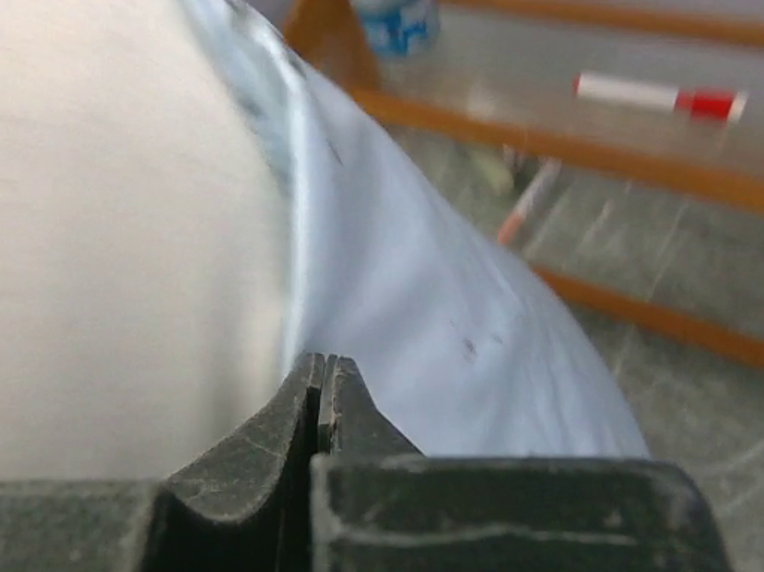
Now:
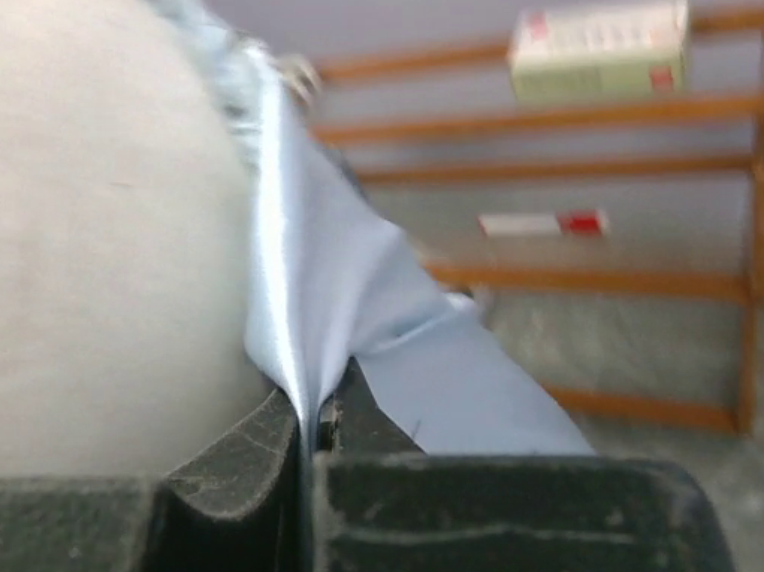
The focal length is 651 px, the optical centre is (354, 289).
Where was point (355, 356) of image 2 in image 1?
moved
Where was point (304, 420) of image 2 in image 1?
moved
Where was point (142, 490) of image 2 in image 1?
on the gripper
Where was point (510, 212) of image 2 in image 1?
[620, 74]
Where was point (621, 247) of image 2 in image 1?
[748, 144]
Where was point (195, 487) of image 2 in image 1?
on the gripper
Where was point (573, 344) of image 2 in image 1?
[642, 242]
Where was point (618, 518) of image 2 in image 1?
on the gripper
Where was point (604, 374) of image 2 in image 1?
[670, 284]
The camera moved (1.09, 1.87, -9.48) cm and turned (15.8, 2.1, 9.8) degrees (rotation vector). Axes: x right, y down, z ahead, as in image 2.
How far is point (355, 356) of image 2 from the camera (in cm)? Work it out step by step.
In image 1: it moved, so can't triangulate
Depth ≈ 12.9 cm
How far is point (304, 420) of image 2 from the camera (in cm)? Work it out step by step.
In image 1: it moved, so can't triangulate
Depth ≈ 10.0 cm
